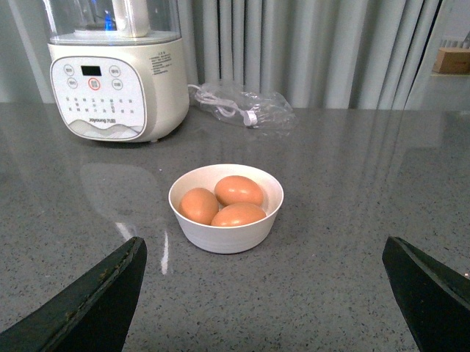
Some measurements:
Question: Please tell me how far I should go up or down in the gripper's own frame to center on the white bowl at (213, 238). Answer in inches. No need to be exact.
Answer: 4 down

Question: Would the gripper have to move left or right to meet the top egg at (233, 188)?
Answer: left

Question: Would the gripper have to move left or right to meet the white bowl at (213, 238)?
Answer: left

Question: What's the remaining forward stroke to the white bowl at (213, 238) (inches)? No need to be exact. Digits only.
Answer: 5

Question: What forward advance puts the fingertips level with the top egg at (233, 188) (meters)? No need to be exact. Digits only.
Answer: 0.20

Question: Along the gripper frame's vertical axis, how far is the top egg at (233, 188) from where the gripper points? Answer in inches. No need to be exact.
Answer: 4 down

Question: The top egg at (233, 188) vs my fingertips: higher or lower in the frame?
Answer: higher

